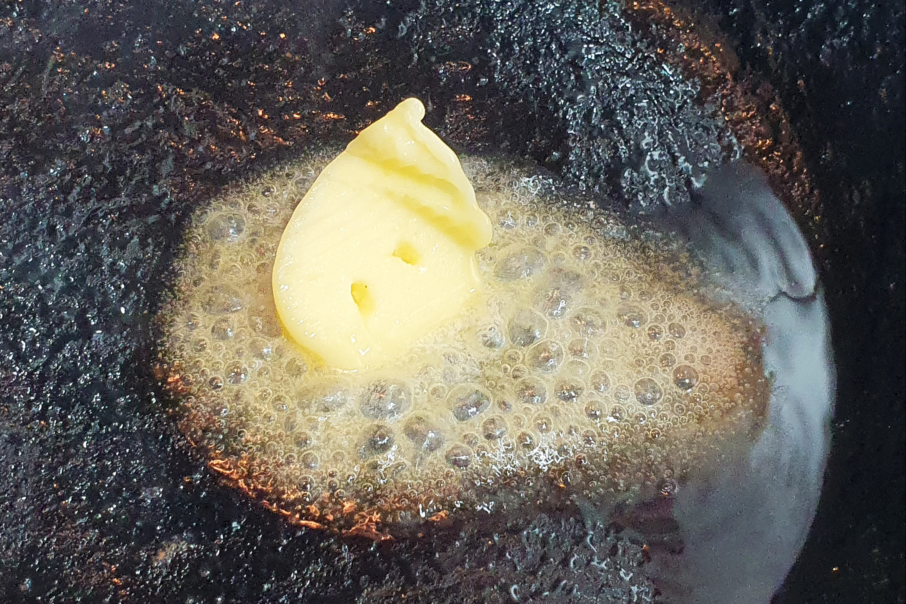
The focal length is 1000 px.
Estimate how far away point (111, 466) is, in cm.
14.8
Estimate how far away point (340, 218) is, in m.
0.15
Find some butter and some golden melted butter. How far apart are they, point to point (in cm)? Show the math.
Butter: pixel (380, 245), depth ≈ 15.1 cm
Golden melted butter: pixel (475, 379), depth ≈ 15.8 cm
Offset in the image plane ≈ 2.5 cm
Depth offset = 15.8 - 15.1 = 0.7 cm
Distance = sqrt(offset in the image plane^2 + depth offset^2) = sqrt(2.5^2 + 0.7^2) = 2.6 cm
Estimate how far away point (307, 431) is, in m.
0.15
